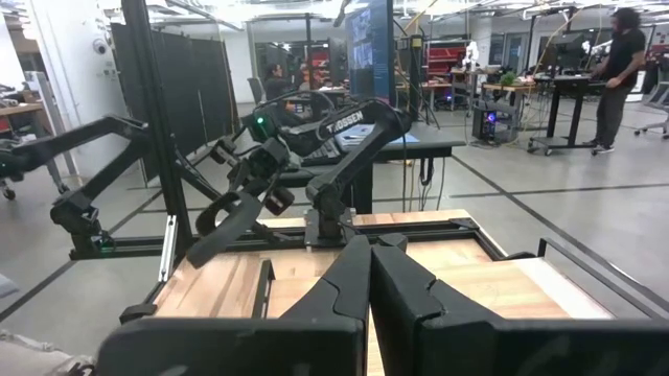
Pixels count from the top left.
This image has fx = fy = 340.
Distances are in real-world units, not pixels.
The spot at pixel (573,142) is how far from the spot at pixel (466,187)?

203 centimetres

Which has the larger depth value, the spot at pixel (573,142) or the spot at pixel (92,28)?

the spot at pixel (573,142)

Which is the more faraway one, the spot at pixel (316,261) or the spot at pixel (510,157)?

the spot at pixel (510,157)

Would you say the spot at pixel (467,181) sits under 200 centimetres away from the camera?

no

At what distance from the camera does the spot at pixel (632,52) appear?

353 centimetres

